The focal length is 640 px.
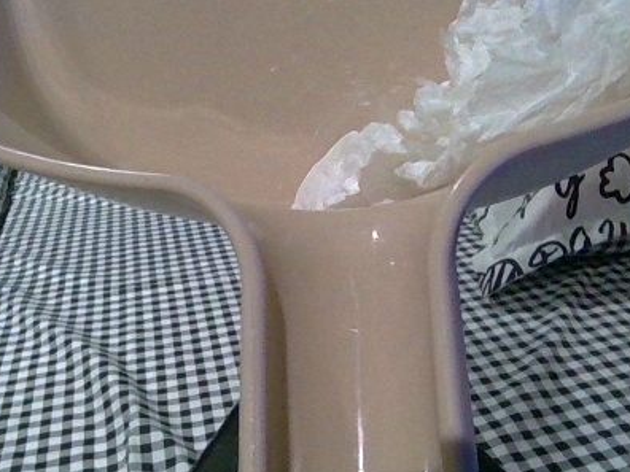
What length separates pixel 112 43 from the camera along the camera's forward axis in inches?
7.47

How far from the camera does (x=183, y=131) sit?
177 millimetres

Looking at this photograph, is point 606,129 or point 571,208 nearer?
point 606,129

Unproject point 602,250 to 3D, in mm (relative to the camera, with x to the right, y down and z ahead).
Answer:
(341, 18, 772)

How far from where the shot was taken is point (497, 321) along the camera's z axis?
73.1 cm

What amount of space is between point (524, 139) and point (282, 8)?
11.4 centimetres

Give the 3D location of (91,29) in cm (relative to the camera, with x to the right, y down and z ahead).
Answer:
(-6.7, -6.2, 19.2)

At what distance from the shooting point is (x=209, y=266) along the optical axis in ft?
3.020

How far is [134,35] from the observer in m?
0.189

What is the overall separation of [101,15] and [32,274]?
823 millimetres

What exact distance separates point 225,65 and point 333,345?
11.8 centimetres

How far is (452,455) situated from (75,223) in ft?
3.663

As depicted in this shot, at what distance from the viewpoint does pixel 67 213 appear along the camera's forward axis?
1150mm

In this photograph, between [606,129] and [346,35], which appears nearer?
[606,129]

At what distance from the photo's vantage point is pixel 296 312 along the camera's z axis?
0.089m

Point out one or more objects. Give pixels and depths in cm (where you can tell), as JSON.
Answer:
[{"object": "beige plastic dustpan", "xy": [172, 70], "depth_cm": 18.5}, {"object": "trash", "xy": [551, 32]}]

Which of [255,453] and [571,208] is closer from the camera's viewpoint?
[255,453]

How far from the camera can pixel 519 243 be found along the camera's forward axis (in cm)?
74.1
